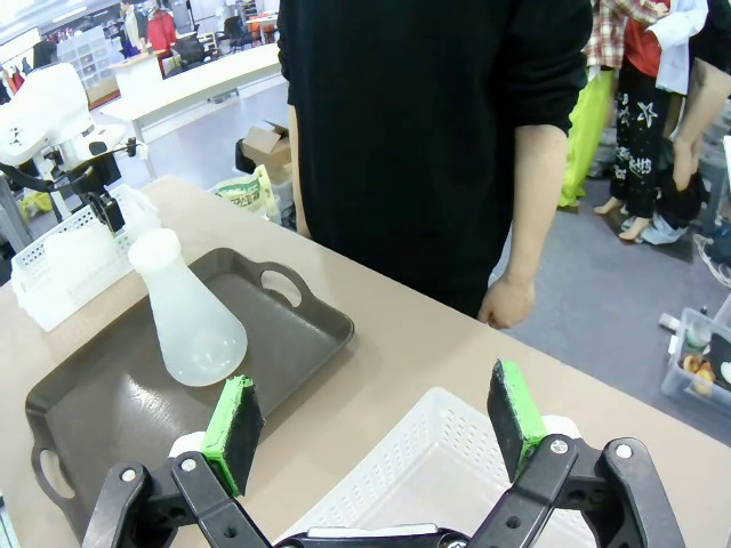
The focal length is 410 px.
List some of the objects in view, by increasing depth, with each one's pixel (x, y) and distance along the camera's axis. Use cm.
- white plastic basket: [441, 465]; 35.9 cm
- white plastic flask: [201, 343]; 41.2 cm
- dark gray tray: [114, 400]; 43.6 cm
- white plastic basket: [49, 292]; 51.0 cm
- clear plastic bin: [677, 383]; 114.5 cm
- clothed mannequin: [656, 63]; 123.7 cm
- white long table: [192, 87]; 164.7 cm
- cardboard box: [271, 147]; 215.2 cm
- clothed mannequin: [135, 23]; 420.4 cm
- red jacket: [161, 25]; 425.1 cm
- cardboard box: [106, 87]; 468.2 cm
- black office chair: [239, 38]; 573.4 cm

